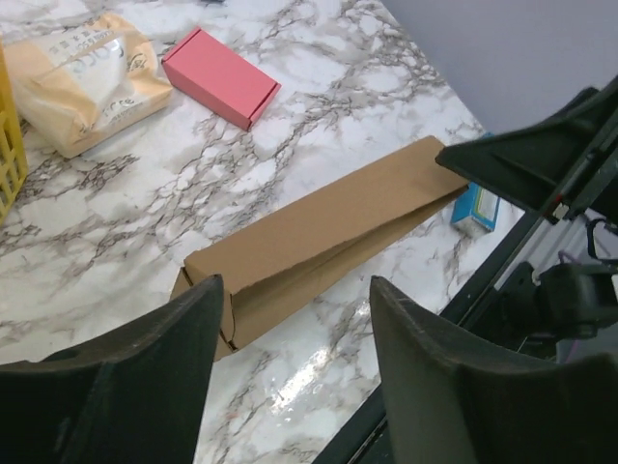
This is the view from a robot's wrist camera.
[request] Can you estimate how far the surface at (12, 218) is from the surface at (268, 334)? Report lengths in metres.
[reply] approx. 0.275 metres
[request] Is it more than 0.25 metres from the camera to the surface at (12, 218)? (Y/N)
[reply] Y
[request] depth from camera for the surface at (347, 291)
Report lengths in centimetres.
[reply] approx. 47.1 centimetres
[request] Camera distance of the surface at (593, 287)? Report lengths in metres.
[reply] approx. 0.435 metres
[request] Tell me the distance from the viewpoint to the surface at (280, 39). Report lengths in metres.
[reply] approx. 0.573 metres
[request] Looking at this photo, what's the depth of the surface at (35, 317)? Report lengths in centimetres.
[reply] approx. 33.8 centimetres
